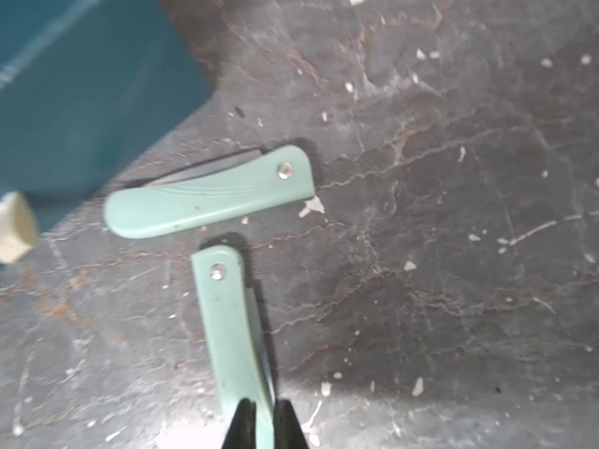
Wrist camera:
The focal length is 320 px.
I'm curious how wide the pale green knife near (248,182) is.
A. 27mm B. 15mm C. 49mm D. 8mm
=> A
